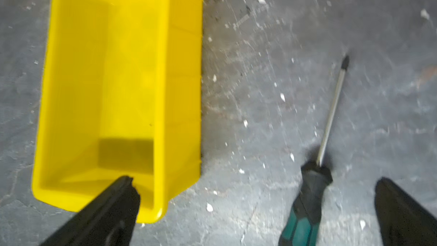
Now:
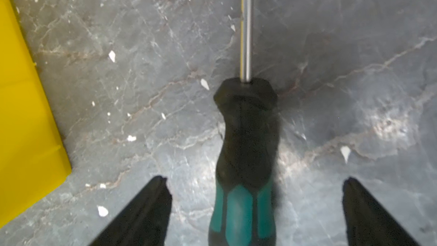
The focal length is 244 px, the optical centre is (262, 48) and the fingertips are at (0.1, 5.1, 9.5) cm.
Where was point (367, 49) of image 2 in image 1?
[385, 172]
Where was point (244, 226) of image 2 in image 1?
[303, 241]
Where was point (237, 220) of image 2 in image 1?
[300, 236]
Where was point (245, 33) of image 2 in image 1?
[325, 139]
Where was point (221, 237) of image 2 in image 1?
[289, 242]
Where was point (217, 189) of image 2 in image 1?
[292, 217]
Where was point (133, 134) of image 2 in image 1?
[243, 169]
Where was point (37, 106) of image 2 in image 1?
[198, 135]
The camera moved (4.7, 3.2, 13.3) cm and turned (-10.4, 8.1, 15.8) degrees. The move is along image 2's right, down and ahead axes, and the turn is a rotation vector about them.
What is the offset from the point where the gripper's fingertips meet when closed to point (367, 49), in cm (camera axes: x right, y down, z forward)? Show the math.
Match in image 1: (385, 172)
Lens distortion: small, but non-square pixels can throw off triangulation
Estimated depth: about 11.5 cm
Right of the camera = (x - centre x) * depth / focal length = (367 - 262) * 11.5 / 244 = 4.9 cm
Down from the camera = (y - centre y) * depth / focal length = (49 - 48) * 11.5 / 244 = 0.0 cm
From the fingertips = (right, down, depth) - fingertips = (4.9, 0.0, 11.5) - (0.1, 5.1, 9.5) = (4.8, -5.1, 2.0) cm
Is that point where the fingertips would close? no
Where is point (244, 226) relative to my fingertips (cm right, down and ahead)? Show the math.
Match in image 1: (303, 241)
Lens distortion: small, but non-square pixels can throw off triangulation
Estimated depth: about 10.6 cm
Right of the camera: about -0.8 cm
Down from the camera: about 7.2 cm
From the fingertips = (right, down, depth) - fingertips = (-0.8, 7.2, 10.6) - (0.1, 5.1, 9.5) = (-0.9, 2.1, 1.1) cm
Is that point where the fingertips would close? no
